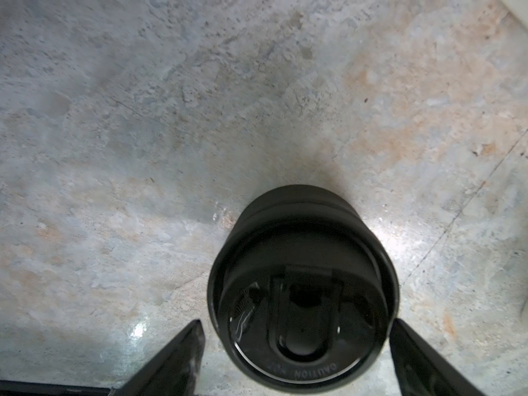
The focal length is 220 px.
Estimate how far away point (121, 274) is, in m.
0.152
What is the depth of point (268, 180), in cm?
13.1
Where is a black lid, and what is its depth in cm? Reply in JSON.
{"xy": [304, 281], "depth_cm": 8.3}
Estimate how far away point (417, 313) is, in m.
0.166
